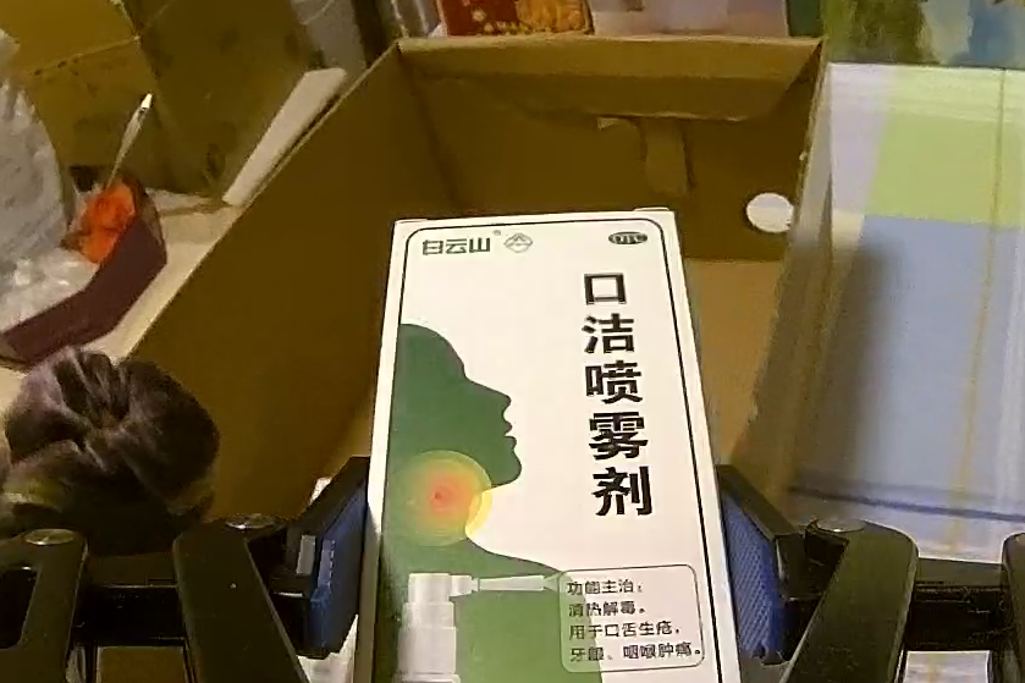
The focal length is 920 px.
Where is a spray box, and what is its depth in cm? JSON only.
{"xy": [547, 568], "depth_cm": 11.4}
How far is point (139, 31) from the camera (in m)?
1.050
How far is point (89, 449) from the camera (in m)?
0.173
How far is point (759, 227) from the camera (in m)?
0.436
